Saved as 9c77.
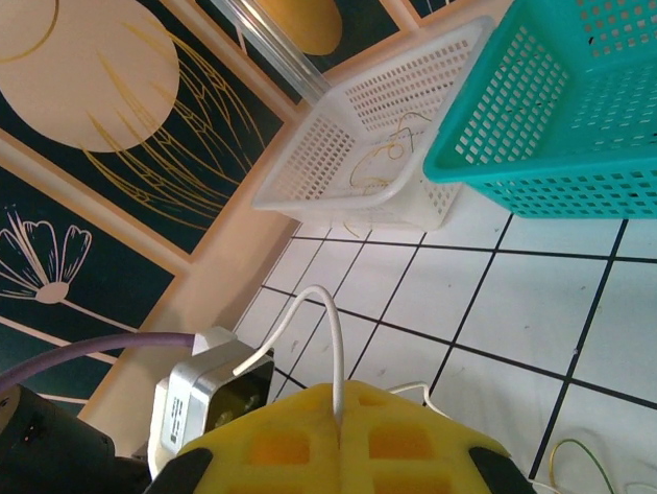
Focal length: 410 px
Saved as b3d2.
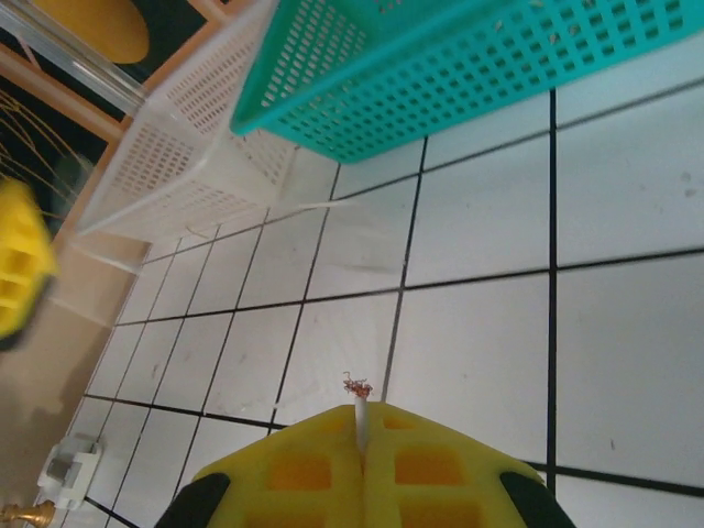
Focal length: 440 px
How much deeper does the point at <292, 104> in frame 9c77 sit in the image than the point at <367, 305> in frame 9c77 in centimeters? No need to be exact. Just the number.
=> 33
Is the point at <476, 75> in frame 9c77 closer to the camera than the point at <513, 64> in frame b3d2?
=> No.
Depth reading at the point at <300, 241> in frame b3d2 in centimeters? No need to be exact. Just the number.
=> 41
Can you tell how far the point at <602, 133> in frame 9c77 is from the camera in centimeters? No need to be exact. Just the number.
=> 38
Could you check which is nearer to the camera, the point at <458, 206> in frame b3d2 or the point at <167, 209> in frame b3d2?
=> point at <458, 206> in frame b3d2
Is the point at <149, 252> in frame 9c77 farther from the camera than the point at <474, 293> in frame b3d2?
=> Yes.
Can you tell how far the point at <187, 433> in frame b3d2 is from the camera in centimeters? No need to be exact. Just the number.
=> 39
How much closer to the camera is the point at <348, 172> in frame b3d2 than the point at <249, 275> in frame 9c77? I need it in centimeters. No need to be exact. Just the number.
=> 36
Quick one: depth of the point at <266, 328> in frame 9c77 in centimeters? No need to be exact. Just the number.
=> 61
